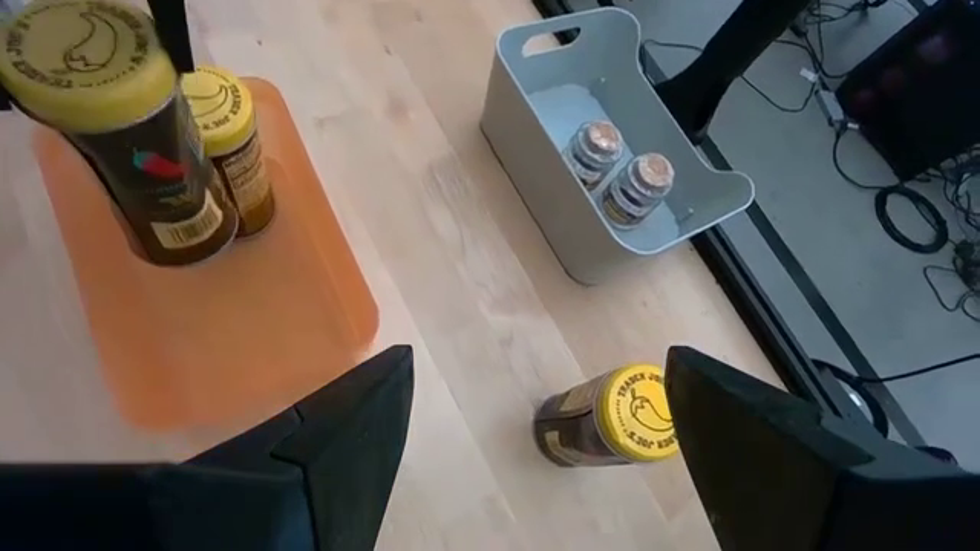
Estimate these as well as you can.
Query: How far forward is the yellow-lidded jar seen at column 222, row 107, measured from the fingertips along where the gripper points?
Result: Approximately 15.9cm.
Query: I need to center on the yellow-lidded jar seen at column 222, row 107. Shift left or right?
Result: Left.
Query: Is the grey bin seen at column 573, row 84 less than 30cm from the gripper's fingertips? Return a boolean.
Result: False
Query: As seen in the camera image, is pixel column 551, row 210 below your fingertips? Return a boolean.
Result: False.
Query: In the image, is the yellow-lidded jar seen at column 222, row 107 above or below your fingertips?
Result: Above.
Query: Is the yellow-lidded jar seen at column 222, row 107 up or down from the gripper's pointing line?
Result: Up.
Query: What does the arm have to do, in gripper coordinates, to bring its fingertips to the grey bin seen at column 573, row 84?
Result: 6.2cm right, 6.2cm up, 39.6cm forward.
